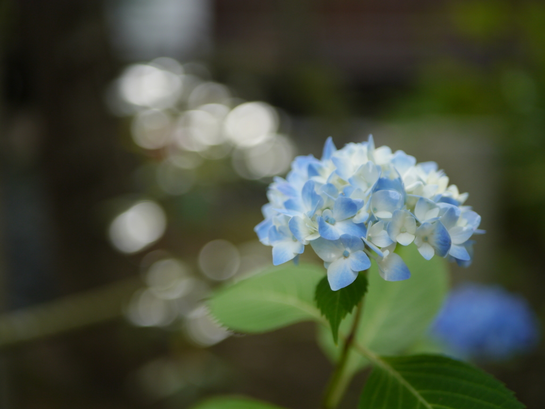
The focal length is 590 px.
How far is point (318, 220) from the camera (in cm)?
33.8
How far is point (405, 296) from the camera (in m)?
0.475
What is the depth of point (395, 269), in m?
0.339
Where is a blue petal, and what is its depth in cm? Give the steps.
Location: (440, 240)
Endpoints: (438, 220), (443, 256)
Size in pixels = sqrt((443 - 438)^2 + (256 - 220)^2) = 36 px
Real size ≈ 2.1 cm
Distance = focal length * real size / size in pixels = 590 * 2.1 / 36 = 34.4 cm
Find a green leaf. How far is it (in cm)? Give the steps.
Location: (394, 309)
Endpoints: (333, 359), (445, 260)
Size in pixels = sqrt((445 - 333)^2 + (359 - 260)^2) = 149 px
Real size ≈ 11.8 cm
Distance = focal length * real size / size in pixels = 590 * 11.8 / 149 = 46.7 cm
